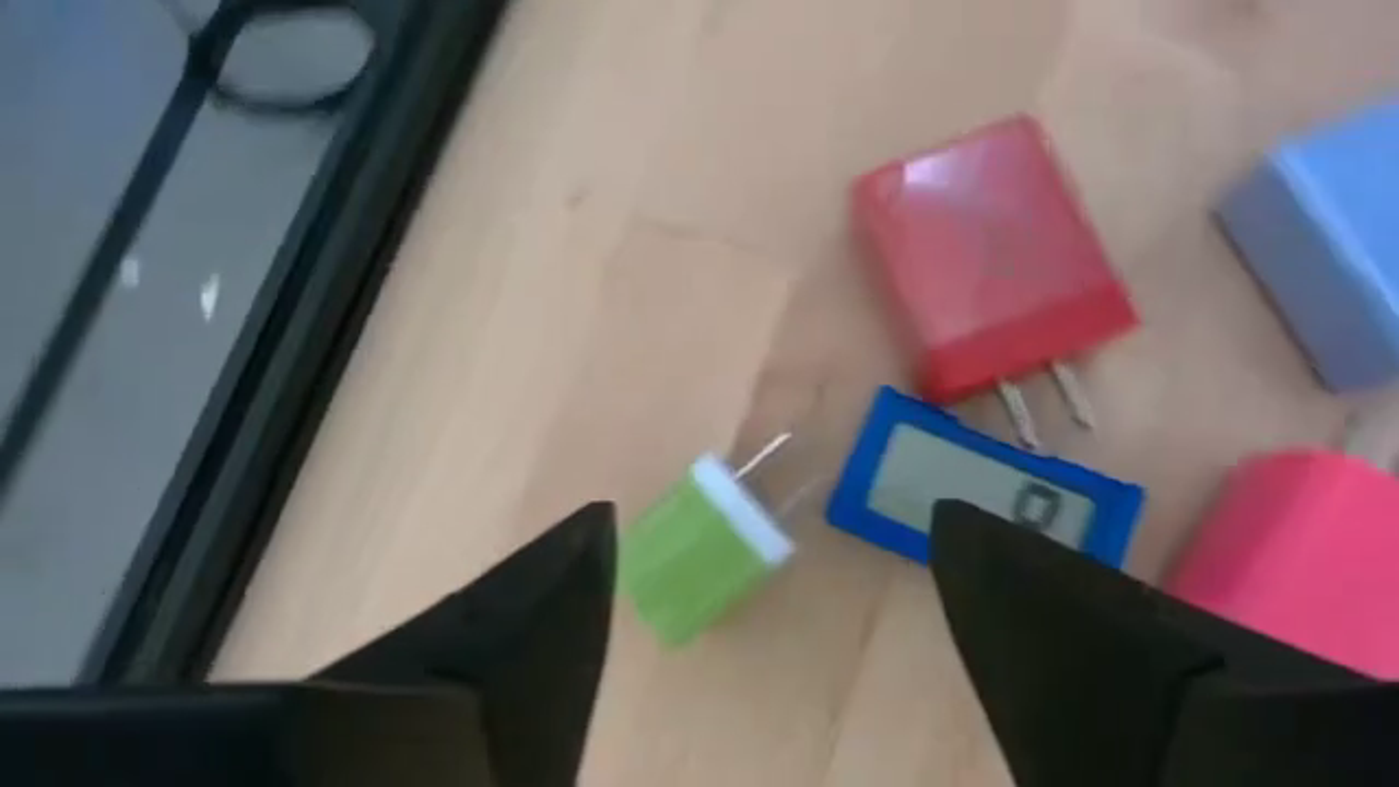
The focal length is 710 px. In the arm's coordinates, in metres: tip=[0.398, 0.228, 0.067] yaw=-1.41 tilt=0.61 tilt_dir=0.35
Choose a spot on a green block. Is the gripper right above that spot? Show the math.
Green block: pixel (700, 547)
Where the gripper would land: (779, 539)
Gap right in the image ≈ -0.016 m
Gap up in the image ≈ -0.001 m
Image right, in the arm's axes = (cos(yaw), sin(yaw)) = (cos(-1.41), sin(-1.41)) = (0.160, -0.987)
Image up, in the arm's axes = (-sin(yaw), cos(yaw)) = (0.987, 0.160)
Move = gap right · image right + gap up · image up = -0.016 · (0.160, -0.987) + (-0.001) · (0.987, 0.160) = (-0.004, 0.016) m
Target = tip + move = (0.398, 0.228) + (-0.004, 0.016) = (0.394, 0.244) m
Distance to move = √((-0.004)² + 0.016²) = 0.016 m
Lined up (within 0.02 m)? 0.016 < 0.02, so yes
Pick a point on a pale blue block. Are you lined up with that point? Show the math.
Pale blue block: pixel (1323, 219)
Where the gripper would land: (779, 539)
Gap right in the image ≈ 0.116 m
Gap up in the image ≈ 0.065 m
Image right, in the arm's axes = (cos(yaw), sin(yaw)) = (cos(-1.41), sin(-1.41)) = (0.160, -0.987)
Image up, in the arm's axes = (-sin(yaw), cos(yaw)) = (0.987, 0.160)
Move = gap right · image right + gap up · image up = 0.116 · (0.160, -0.987) + 0.065 · (0.987, 0.160) = (0.083, -0.104) m
Target = tip + move = (0.398, 0.228) + (0.083, -0.104) = (0.481, 0.124) m
Distance to move = √(0.083² + (-0.104)²) = 0.133 m
Lined up (within 0.02 m)? 0.133 ≥ 0.02, so no
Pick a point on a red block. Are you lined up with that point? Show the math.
Red block: pixel (989, 252)
Where the gripper would land: (779, 539)
Gap right in the image ≈ 0.046 m
Gap up in the image ≈ 0.059 m
Image right, in the arm's axes = (cos(yaw), sin(yaw)) = (cos(-1.41), sin(-1.41)) = (0.160, -0.987)
Image up, in the arm's axes = (-sin(yaw), cos(yaw)) = (0.987, 0.160)
Move = gap right · image right + gap up · image up = 0.046 · (0.160, -0.987) + 0.059 · (0.987, 0.160) = (0.066, -0.036) m
Target = tip + move = (0.398, 0.228) + (0.066, -0.036) = (0.464, 0.192) m
Distance to move = √(0.066² + (-0.036)²) = 0.075 m
Lined up (within 0.02 m)? 0.075 ≥ 0.02, so no
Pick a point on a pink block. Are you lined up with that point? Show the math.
Pink block: pixel (1290, 558)
Where the gripper would land: (779, 539)
Gap right in the image ≈ 0.093 m
Gap up in the image ≈ -0.005 m
Image right, in the arm's axes = (cos(yaw), sin(yaw)) = (cos(-1.41), sin(-1.41)) = (0.160, -0.987)
Image up, in the arm's axes = (-sin(yaw), cos(yaw)) = (0.987, 0.160)
Move = gap right · image right + gap up · image up = 0.093 · (0.160, -0.987) + (-0.005) · (0.987, 0.160) = (0.010, -0.093) m
Target = tip + move = (0.398, 0.228) + (0.010, -0.093) = (0.408, 0.135) m
Distance to move = √(0.010² + (-0.093)²) = 0.094 m
Lined up (within 0.02 m)? 0.094 ≥ 0.02, so no
